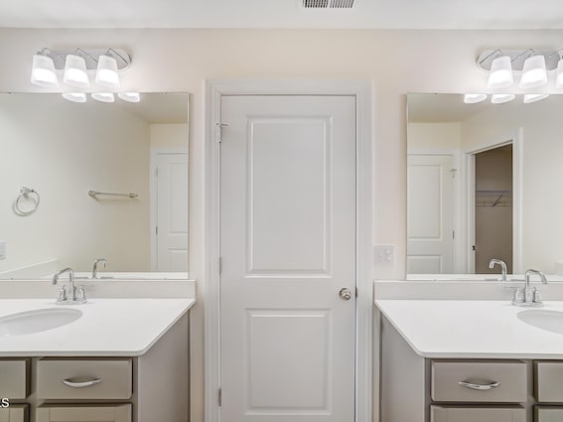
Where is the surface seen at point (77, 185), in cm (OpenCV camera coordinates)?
(-113, -14, 186)

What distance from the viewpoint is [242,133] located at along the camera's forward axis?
5.99 ft

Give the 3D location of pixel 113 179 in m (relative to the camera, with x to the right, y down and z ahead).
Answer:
(-0.94, -0.18, 1.86)

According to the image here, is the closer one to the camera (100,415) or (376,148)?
(100,415)

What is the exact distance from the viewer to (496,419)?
1.16 meters

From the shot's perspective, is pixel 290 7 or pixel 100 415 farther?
pixel 290 7

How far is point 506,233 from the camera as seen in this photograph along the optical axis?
5.70ft

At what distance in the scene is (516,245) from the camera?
174 centimetres

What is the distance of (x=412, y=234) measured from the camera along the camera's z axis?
1.77 metres

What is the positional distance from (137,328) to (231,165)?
93 cm

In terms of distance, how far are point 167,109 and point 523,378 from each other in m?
2.04

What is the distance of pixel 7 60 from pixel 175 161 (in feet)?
3.55

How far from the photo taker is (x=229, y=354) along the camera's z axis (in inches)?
72.4

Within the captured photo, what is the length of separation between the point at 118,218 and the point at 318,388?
4.81 feet

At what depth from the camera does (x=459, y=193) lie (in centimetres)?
175

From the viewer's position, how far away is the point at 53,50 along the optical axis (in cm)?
187

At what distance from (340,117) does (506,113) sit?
3.00 ft

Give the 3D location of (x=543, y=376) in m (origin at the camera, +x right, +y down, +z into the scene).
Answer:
(0.95, 0.60, 1.14)

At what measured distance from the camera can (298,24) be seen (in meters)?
1.76

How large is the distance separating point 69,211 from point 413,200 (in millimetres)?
1920
